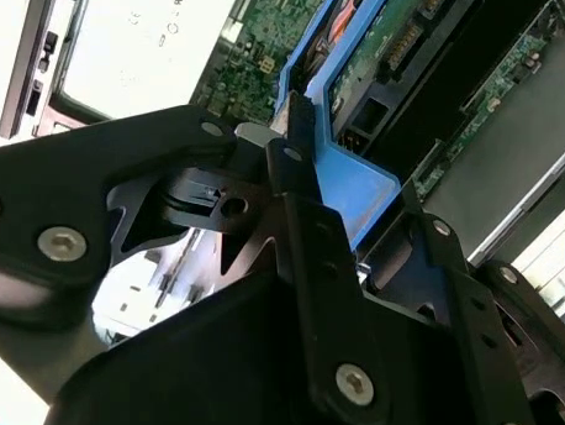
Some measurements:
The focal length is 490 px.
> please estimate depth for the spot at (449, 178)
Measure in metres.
The camera is 0.481 m from the spot at (449, 178).
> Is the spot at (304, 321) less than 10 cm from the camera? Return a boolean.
true
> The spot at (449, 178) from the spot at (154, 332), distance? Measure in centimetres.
The distance is about 45.6 cm.
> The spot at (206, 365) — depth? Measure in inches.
Roughly 2.6 in.
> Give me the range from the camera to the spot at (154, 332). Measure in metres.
It's 0.068 m away.
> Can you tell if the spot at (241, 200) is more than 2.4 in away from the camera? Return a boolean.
true
